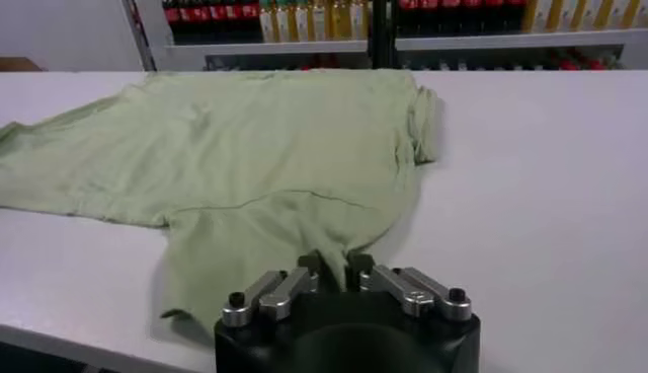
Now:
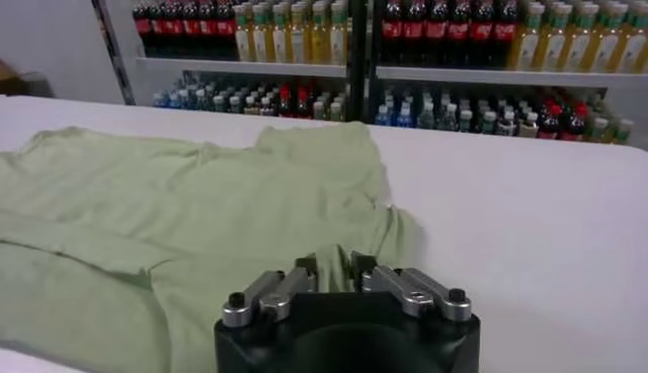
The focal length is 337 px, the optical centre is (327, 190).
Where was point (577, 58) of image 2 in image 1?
[592, 16]
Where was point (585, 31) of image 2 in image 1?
out of view
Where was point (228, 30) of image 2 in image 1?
[252, 13]
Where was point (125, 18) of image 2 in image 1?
[155, 9]
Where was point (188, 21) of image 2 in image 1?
[215, 7]
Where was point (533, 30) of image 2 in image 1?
out of view
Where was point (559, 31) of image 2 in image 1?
out of view
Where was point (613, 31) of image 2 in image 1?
out of view
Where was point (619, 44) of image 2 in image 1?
out of view
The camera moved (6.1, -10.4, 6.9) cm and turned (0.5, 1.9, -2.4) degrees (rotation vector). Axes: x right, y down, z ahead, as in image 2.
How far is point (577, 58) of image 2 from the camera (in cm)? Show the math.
Same point in image 1: (592, 16)
Lens distortion: small
Corrected for the turn = (592, 16) rotated by (-0.5, -1.9, 2.4) degrees = (580, 35)
Disparity in y = 35 - 58 = -23 px
Pixels from centre = 35 - 190 = -155 px
Depth = (focal length * move down - pixels from centre * move ahead) / disparity = (337 * (-10.4) - (-155) * 6.9) / (-23) = (-3504.8 - (-1069.5)) / (-23) = -2435.3 / (-23) = 105.9 cm
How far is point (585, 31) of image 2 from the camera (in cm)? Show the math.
Same point in image 1: out of view, so can't triangulate
Depth by eye ~ 100.5 cm
